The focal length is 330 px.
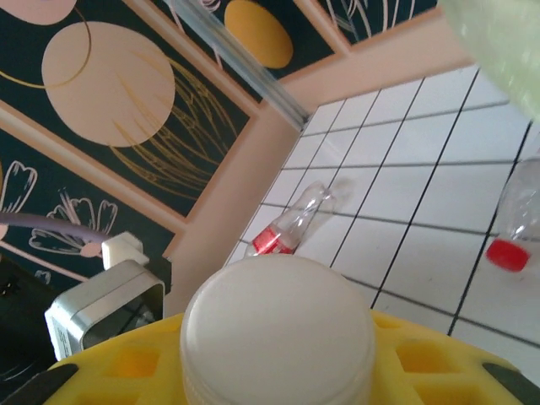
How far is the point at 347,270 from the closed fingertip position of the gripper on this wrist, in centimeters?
41.6

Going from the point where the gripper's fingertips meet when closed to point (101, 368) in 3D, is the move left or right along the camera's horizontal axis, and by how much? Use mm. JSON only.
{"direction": "left", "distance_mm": 36}

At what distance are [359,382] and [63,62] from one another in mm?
776

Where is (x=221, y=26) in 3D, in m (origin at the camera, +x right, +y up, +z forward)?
(-0.112, 0.418, 0.771)

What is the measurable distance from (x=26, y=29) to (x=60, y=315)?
0.696 meters

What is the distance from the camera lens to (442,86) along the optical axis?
1.831ft

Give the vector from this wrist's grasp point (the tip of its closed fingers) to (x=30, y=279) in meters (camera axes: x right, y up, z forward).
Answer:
(-0.152, -0.012, 0.113)

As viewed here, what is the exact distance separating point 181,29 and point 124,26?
12.4cm

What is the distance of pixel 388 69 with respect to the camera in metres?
0.642

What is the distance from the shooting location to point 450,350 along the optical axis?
0.068 m

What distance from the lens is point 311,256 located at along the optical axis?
562mm

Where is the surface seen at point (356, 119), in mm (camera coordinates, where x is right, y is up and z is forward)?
(181, 181, 696)

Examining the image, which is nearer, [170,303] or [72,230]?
[72,230]

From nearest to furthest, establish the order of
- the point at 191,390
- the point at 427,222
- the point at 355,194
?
the point at 191,390 < the point at 427,222 < the point at 355,194

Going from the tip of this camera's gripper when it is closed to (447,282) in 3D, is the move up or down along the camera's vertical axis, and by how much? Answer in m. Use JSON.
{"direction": "down", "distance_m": 0.052}

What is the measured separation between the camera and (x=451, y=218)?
0.413m

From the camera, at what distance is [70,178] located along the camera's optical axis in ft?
2.151

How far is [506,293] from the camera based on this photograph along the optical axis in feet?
1.066

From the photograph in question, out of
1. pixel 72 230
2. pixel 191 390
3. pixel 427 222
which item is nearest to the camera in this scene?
pixel 191 390

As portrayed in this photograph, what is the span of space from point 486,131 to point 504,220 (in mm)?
147

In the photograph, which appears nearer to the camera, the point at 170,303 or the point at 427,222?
the point at 427,222

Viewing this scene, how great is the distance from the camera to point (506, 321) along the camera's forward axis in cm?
31.2

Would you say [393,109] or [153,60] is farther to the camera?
[153,60]

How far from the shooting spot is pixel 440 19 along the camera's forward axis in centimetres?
50.6

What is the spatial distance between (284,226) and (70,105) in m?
0.483

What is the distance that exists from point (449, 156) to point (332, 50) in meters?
0.344

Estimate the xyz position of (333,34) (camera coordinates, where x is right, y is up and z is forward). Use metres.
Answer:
(0.123, 0.329, 0.634)
